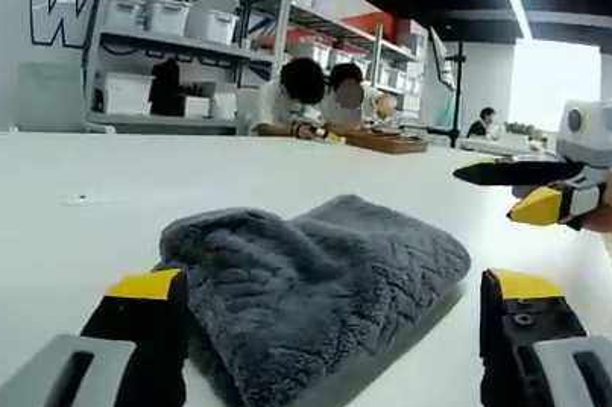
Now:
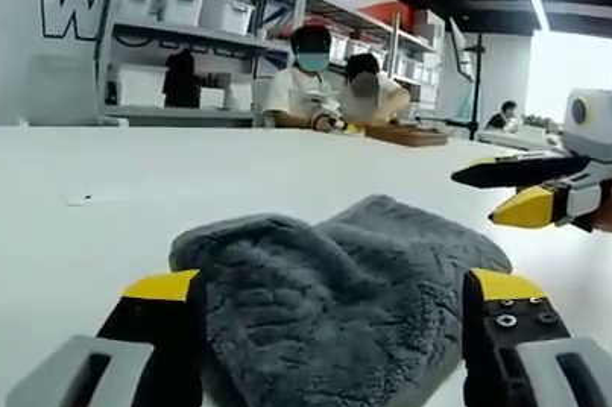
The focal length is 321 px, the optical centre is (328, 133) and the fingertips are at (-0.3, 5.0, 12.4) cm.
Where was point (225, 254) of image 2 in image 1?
[207, 240]
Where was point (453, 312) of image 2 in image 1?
[406, 292]
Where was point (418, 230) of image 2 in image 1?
[382, 224]
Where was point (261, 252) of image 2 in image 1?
[238, 240]
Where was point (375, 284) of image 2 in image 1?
[336, 267]
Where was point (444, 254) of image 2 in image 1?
[400, 243]
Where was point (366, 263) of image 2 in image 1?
[330, 250]
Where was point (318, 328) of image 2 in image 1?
[283, 300]
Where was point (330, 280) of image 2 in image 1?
[298, 264]
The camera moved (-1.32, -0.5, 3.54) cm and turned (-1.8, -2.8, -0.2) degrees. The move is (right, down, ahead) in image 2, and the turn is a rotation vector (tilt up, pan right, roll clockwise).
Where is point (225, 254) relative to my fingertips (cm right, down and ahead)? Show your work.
Same point in image 1: (207, 240)
Lens distortion: significant, but it mostly cancels in the depth
Without the rotation = (207, 240) rotated by (1.8, 2.8, 0.2) degrees = (225, 227)
Shift in y = 227 − 254 = -27 px
Pixels from centre = 227 − 133 = 94 px
Depth = (focal length × move down − pixels from centre × move ahead) / shift = (321 × (-0.5) − 94 × 3.54) / (-27) = (-160.5 − 332.76) / (-27) = -493.26 / (-27) = 18.3 cm
Right of the camera ≈ -6.4 cm
Down from the camera ≈ 7.5 cm
From the fingertips = (right, down, depth) − fingertips = (-6.4, 7.5, 18.3) − (-0.3, 5.0, 12.4) = (-6.1, 2.5, 5.9) cm
Would closing now pinch that exact spot? no
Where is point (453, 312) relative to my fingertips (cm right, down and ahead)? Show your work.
Same point in image 1: (406, 292)
Lens distortion: too large to triangulate
Estimated depth ≈ 15.8 cm
Right of the camera ≈ 7.4 cm
Down from the camera ≈ 10.6 cm
From the fingertips = (right, down, depth) − fingertips = (7.4, 10.6, 15.8) − (-0.3, 5.0, 12.4) = (7.7, 5.6, 3.4) cm
Would closing now pinch that exact spot? no
